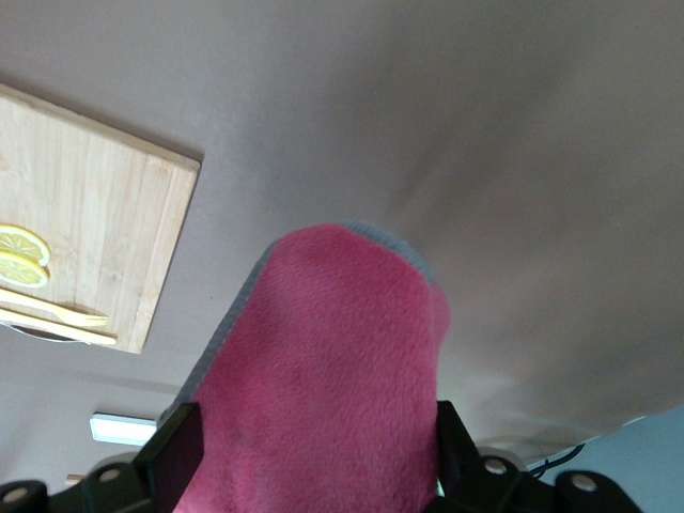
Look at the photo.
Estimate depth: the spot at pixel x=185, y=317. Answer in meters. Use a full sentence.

The scene depth at the spot at pixel x=185, y=317 is 0.526 m.

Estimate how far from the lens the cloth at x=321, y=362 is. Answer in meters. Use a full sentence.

Measured from the camera, the cloth at x=321, y=362 is 0.149 m away.

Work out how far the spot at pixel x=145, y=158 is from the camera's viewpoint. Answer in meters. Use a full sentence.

The spot at pixel x=145, y=158 appears at a camera distance of 0.347 m.

